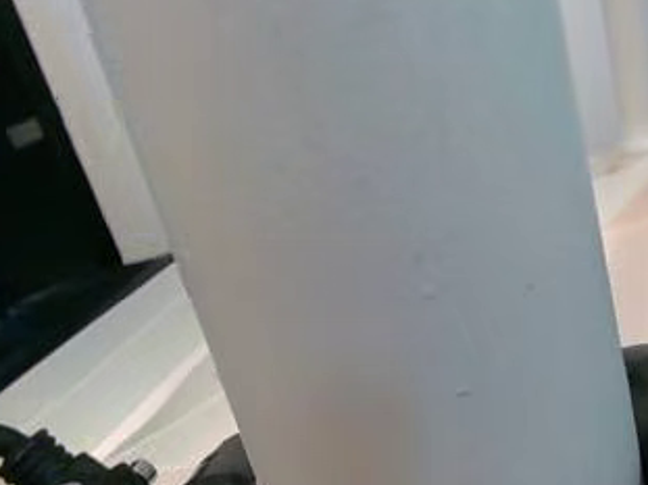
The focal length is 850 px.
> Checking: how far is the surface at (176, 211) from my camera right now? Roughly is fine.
0.06 meters.
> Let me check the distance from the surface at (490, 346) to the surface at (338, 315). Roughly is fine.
0.01 meters.
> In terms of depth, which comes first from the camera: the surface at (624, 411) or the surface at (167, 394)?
The surface at (624, 411).
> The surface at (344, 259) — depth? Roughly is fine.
0.06 meters.
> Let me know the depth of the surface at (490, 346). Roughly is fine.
0.06 meters.
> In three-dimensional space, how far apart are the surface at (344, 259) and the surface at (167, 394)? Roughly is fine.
0.39 meters.
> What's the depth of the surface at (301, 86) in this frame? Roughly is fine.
0.06 meters.
